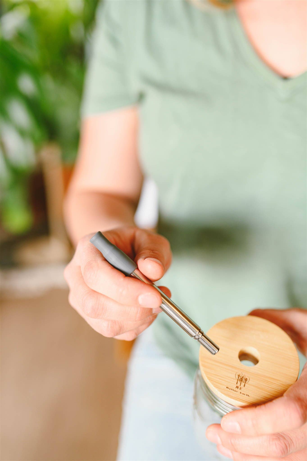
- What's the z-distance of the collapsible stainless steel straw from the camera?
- approx. 0.353m
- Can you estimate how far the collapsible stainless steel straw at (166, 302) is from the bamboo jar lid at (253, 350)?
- approx. 0.075m
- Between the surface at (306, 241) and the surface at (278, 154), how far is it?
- approx. 0.087m
